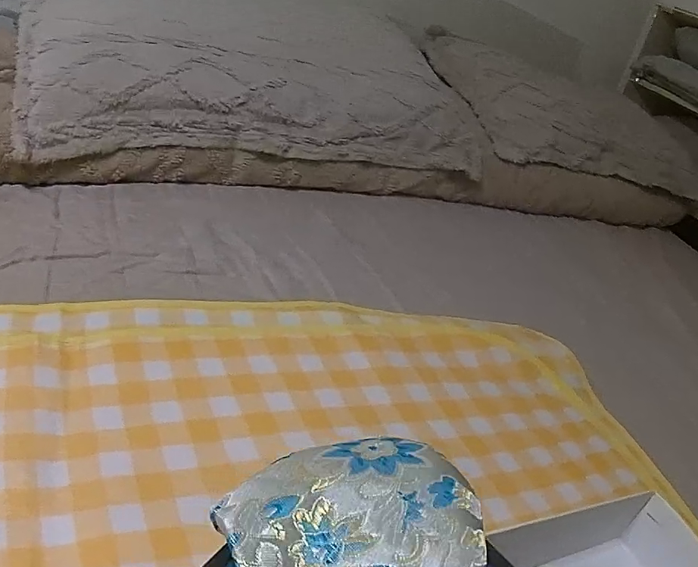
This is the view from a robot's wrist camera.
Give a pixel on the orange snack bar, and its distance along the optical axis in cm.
No orange snack bar in view, so I can't say.
Can you see whether the yellow checked cloth @ (150, 412) or point (419, 327) is farther from the camera?
Point (419, 327) is further.
Guess how far the brocade pouch @ (362, 564) is from the lens. Round it.
Around 11 centimeters.
